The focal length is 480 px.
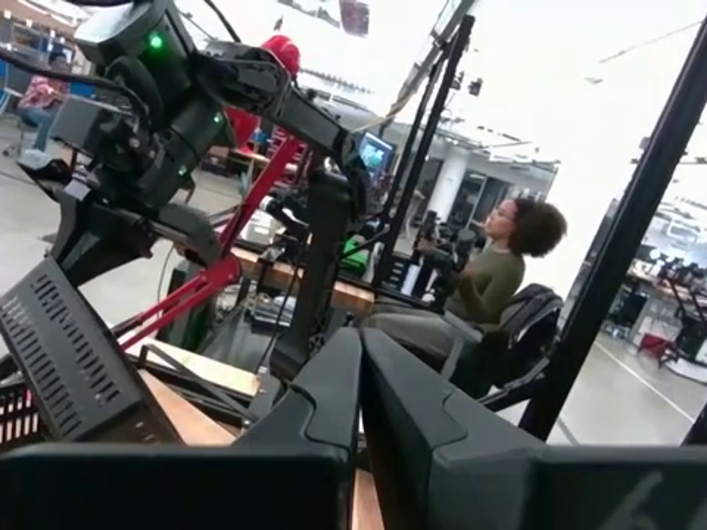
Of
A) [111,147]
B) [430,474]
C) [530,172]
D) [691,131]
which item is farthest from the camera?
[530,172]

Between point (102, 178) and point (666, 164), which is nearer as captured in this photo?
point (102, 178)

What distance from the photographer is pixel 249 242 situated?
186.2 centimetres

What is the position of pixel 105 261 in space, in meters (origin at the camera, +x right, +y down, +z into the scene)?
(-0.201, -0.003, 0.372)

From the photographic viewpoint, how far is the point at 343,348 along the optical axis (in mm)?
91

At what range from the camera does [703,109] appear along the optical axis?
62.1 cm

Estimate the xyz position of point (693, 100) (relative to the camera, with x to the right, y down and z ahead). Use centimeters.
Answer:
(42.0, -20.4, 61.7)

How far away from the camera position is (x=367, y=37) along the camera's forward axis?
4.910 metres

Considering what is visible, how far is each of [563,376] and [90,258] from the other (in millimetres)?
638

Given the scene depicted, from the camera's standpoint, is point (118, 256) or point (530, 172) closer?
point (118, 256)

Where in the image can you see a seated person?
(495, 280)

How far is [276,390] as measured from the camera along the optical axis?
812 mm

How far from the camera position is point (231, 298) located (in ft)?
9.897

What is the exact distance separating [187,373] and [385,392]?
804 mm

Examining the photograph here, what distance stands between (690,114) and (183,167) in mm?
617

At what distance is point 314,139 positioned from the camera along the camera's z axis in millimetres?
465

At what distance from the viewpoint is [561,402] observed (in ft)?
2.362

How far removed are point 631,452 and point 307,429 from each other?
0.037m
